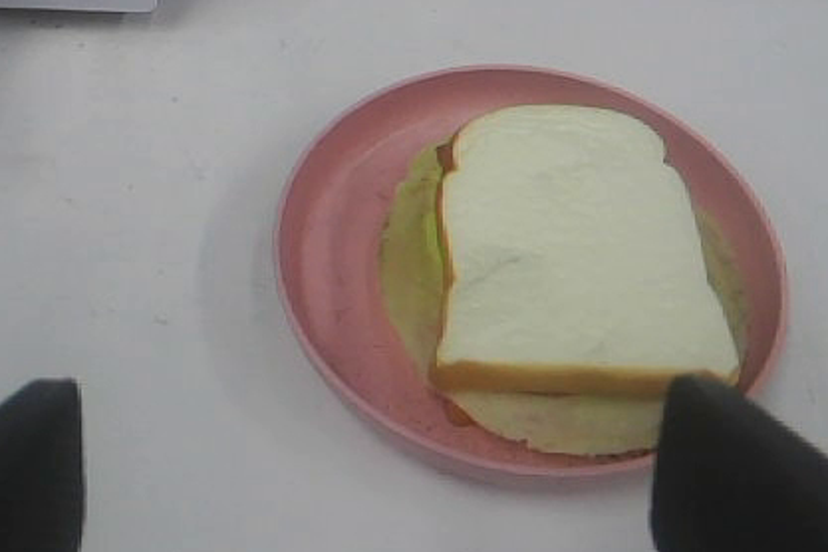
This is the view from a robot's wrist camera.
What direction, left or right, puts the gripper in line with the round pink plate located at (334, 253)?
left
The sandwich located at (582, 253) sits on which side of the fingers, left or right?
right
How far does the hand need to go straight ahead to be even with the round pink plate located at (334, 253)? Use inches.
11.4 inches
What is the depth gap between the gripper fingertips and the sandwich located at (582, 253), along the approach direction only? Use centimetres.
24.0 centimetres
